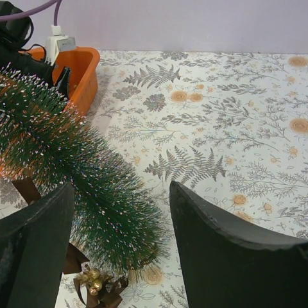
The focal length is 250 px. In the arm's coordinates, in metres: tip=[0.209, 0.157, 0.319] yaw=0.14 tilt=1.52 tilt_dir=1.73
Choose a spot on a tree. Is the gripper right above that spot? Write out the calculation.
Tree: at (62, 157)
Going straight down, the gripper lands at: (172, 285)
Gap right in the picture ≈ -0.067 m
Gap up in the picture ≈ 0.067 m
Picture right, in the arm's axes = (cos(yaw), sin(yaw)) = (cos(0.14), sin(0.14)) = (0.990, 0.140)
Picture up, in the arm's axes = (-sin(yaw), cos(yaw)) = (-0.140, 0.990)
Move = gap right × picture right + gap up × picture up = -0.067 × (0.990, 0.140) + 0.067 × (-0.140, 0.990) = (-0.076, 0.057) m
New position = tip + move = (0.209, 0.157) + (-0.076, 0.057) = (0.133, 0.214) m
Distance to move = √((-0.076)² + 0.057²) = 0.095 m
Lined up (within 0.02 m)? 0.095 ≥ 0.02, so no
